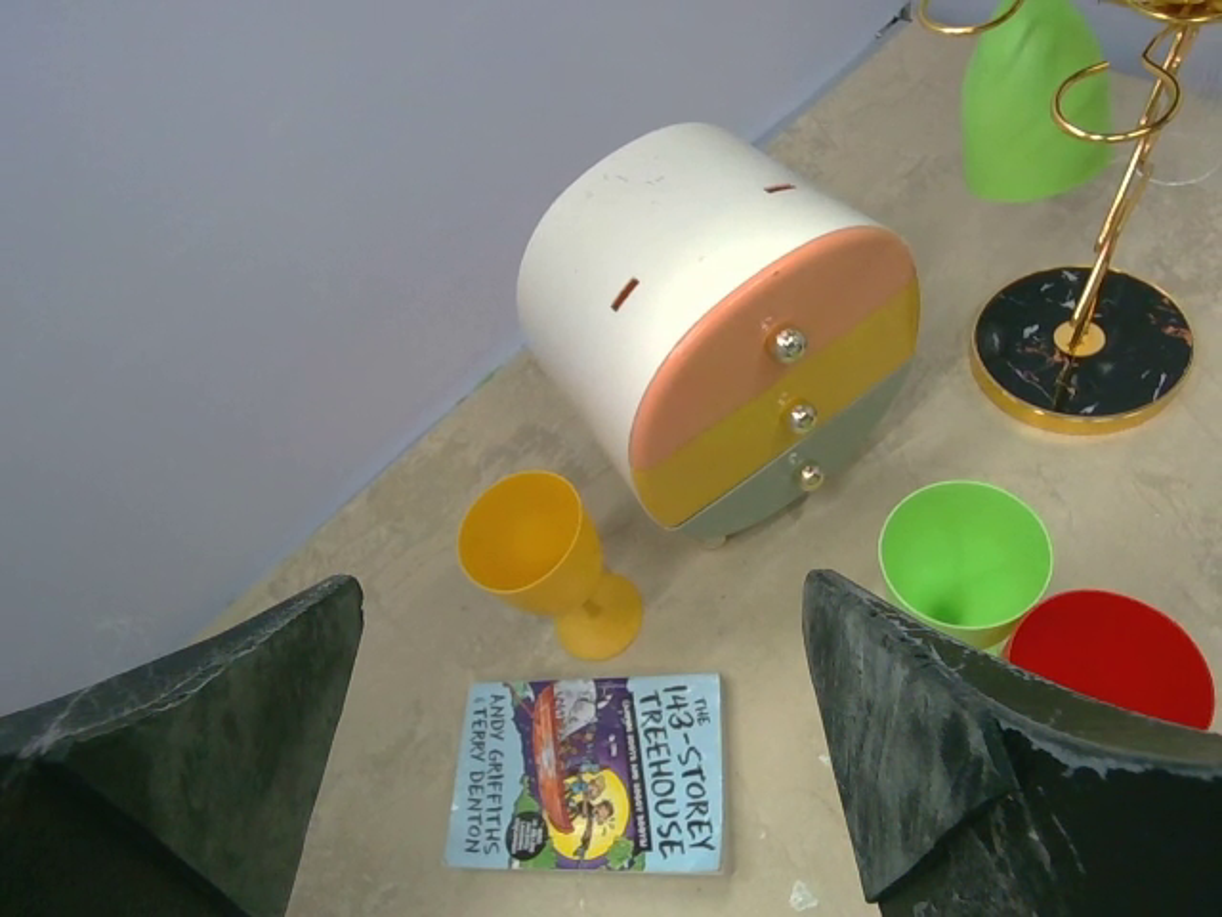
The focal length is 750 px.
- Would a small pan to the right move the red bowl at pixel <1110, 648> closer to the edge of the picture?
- no
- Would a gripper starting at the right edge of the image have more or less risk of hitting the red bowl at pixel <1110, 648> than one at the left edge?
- more
